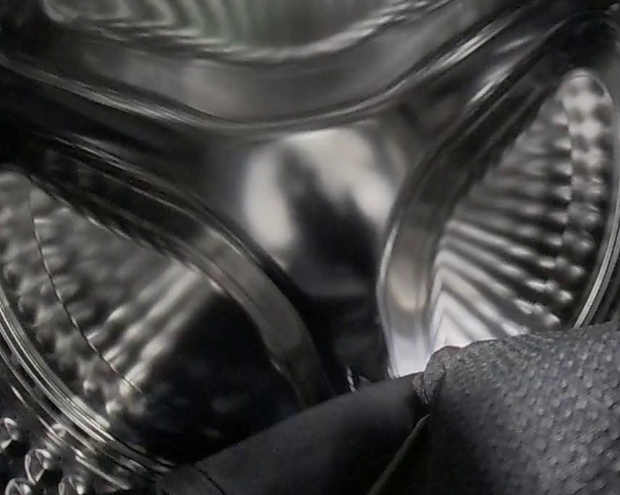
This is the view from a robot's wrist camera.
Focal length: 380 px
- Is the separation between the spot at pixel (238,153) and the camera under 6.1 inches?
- no
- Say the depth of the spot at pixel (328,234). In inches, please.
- That's 7.5 inches.
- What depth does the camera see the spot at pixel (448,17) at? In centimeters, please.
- 17.2 centimeters from the camera.
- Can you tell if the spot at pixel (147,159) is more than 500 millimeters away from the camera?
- no
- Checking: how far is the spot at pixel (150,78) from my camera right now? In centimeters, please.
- Depth: 19.3 centimeters.
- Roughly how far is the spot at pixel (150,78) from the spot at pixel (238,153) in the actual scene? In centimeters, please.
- Estimated: 6.3 centimeters.
